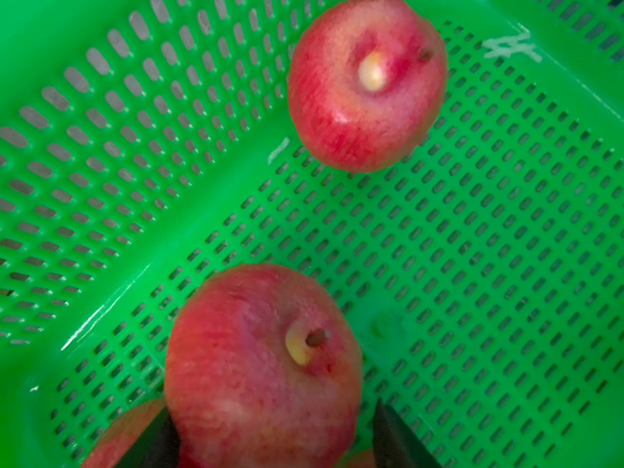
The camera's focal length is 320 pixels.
* **the red apple seen at <368, 70> real width:** 2.3 inches
* **the red apple seen at <368, 70> camera range:** 4.4 inches
